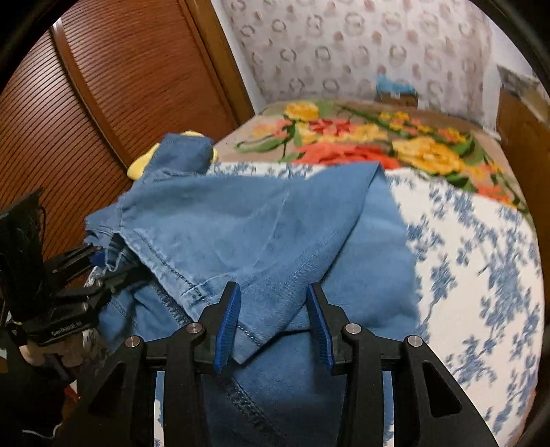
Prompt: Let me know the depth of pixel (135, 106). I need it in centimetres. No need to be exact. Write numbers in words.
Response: Sixty-three centimetres.

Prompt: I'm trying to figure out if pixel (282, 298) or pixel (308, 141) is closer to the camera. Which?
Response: Pixel (282, 298).

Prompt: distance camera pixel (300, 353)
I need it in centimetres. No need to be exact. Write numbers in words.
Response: Eleven centimetres.

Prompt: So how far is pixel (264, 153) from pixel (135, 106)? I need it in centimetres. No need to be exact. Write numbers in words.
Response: Sixty-two centimetres.

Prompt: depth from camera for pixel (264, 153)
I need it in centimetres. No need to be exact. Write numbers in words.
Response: Eighty-four centimetres.

